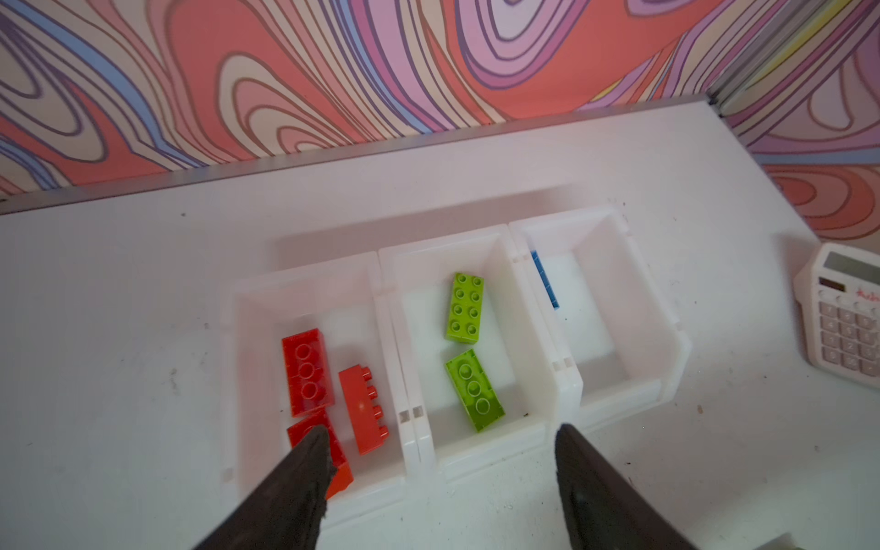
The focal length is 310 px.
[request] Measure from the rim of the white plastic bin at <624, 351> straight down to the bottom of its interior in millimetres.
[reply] ~76 mm
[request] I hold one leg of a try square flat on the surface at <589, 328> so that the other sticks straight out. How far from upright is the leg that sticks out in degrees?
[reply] ~3 degrees
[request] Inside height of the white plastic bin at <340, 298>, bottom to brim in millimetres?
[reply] ~76 mm
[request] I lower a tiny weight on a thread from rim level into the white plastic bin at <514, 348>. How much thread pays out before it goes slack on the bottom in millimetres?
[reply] ~76 mm
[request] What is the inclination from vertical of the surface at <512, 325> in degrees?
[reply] ~1 degree
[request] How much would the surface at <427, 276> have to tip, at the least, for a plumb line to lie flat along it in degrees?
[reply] ~4 degrees
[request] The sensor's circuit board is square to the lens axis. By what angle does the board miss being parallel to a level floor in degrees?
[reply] ~24 degrees
